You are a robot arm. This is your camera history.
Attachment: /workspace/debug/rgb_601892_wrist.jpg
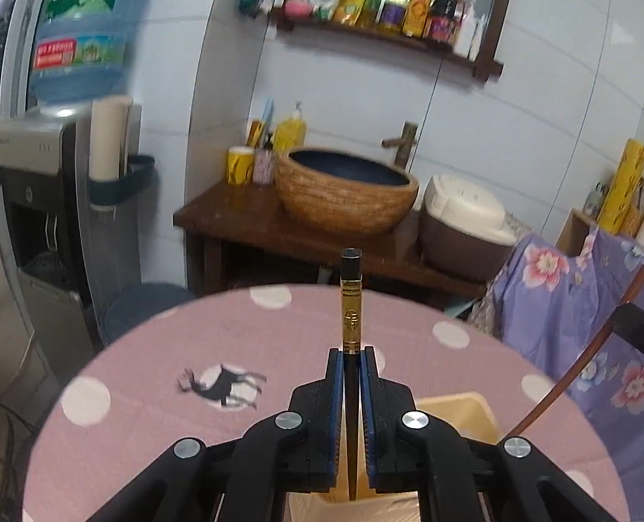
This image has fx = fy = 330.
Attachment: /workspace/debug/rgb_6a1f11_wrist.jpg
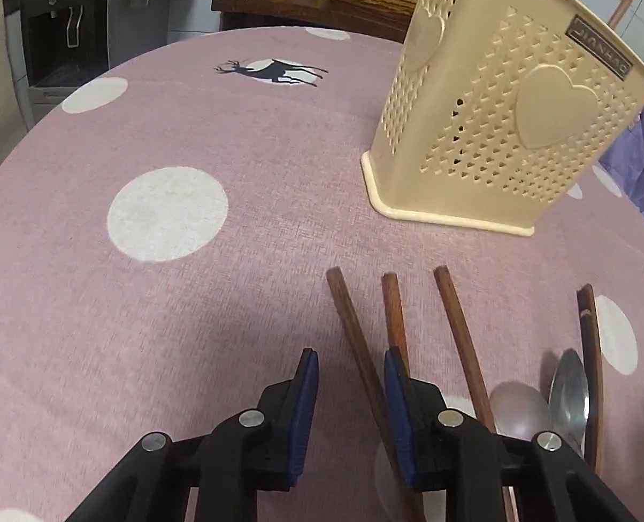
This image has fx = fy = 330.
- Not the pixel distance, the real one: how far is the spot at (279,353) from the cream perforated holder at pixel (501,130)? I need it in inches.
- Estimated: 5.8 inches.
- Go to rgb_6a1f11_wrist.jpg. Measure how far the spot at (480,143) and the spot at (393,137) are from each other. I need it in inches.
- Around 1.9 inches, point to point.
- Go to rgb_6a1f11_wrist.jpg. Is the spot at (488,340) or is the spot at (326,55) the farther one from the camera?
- The spot at (326,55) is further.
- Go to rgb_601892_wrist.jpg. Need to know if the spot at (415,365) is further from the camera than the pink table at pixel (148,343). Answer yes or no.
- Yes
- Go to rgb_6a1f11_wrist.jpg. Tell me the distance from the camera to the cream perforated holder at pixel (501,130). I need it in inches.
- Looks like 5.3 inches.
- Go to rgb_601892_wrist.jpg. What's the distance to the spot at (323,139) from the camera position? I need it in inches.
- 41.7 inches, roughly.
